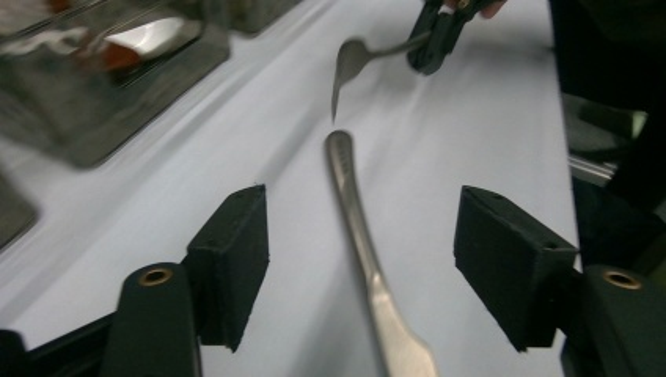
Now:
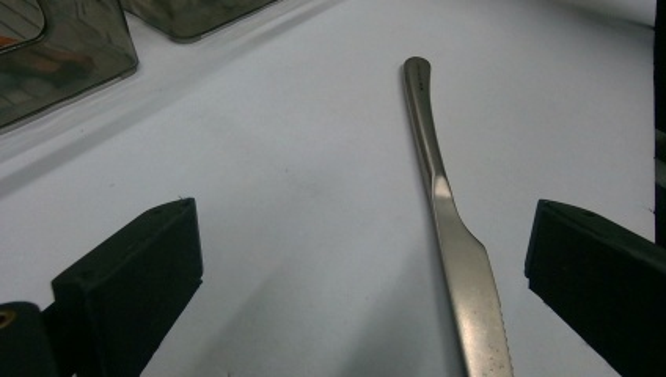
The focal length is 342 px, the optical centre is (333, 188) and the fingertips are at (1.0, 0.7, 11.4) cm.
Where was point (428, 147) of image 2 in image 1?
[360, 244]
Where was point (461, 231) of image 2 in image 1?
[400, 334]
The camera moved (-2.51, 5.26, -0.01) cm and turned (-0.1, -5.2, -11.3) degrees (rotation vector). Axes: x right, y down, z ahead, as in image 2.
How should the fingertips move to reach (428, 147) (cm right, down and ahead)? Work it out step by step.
Same point in image 1: (360, 244)
Lens distortion: small
Without the rotation = (360, 244) rotated by (0.1, 5.2, 11.3) degrees = (380, 251)
Parallax in y = 251 - 147 = 104 px
Pixels from centre = 251 - 188 = 63 px
Depth = (focal length * move down - pixels from centre * move ahead) / parallax = (342 * 5.26 - 63 * (-0.01)) / 104 = (1798.92 - (-0.63)) / 104 = 1799.55 / 104 = 17.3 cm
Right of the camera = (x - centre x) * depth / focal length = (428 - 333) * 17.3 / 342 = 4.8 cm
Down from the camera = (y - centre y) * depth / focal length = (147 - 188) * 17.3 / 342 = -2.1 cm
Offset = (right, down, depth) - fingertips = (4.8, -2.1, 17.3) - (1.0, 0.7, 11.4) = (3.8, -2.8, 5.9) cm
Between the fingers? no
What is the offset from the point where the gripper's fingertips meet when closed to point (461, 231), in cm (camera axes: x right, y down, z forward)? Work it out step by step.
Same point in image 1: (400, 334)
Lens distortion: small
Without the rotation = (400, 334) rotated by (0.1, 5.2, 11.3) degrees = (402, 350)
Parallax in y = 350 - 231 = 119 px
Pixels from centre = 350 - 188 = 162 px
Depth = (focal length * move down - pixels from centre * move ahead) / parallax = (342 * 5.26 - 162 * (-0.01)) / 119 = (1798.92 - (-1.62)) / 119 = 1800.54 / 119 = 15.1 cm
Right of the camera = (x - centre x) * depth / focal length = (461 - 333) * 15.1 / 342 = 5.7 cm
Down from the camera = (y - centre y) * depth / focal length = (231 - 188) * 15.1 / 342 = 1.9 cm
Offset = (right, down, depth) - fingertips = (5.7, 1.9, 15.1) - (1.0, 0.7, 11.4) = (4.7, 1.2, 3.7) cm
Between the fingers? no
